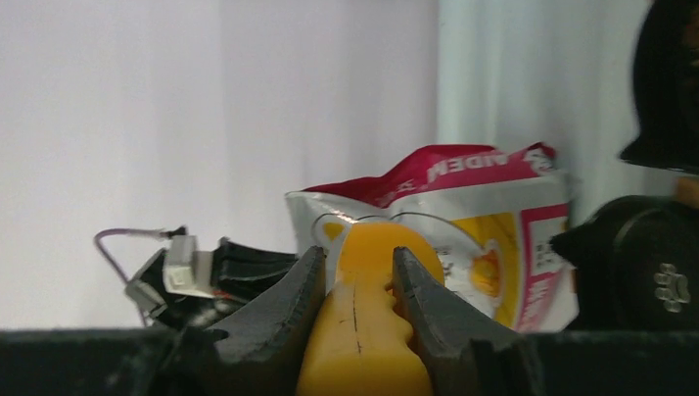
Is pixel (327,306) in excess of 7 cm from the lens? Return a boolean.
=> True
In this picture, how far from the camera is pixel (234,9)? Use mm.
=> Estimated at 845 mm.
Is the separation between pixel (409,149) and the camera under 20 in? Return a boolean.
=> False
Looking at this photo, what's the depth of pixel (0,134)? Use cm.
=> Depth: 82.1 cm.
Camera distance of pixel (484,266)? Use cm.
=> The camera is 37.6 cm from pixel (484,266).
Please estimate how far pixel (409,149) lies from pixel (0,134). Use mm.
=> 811 mm or so.
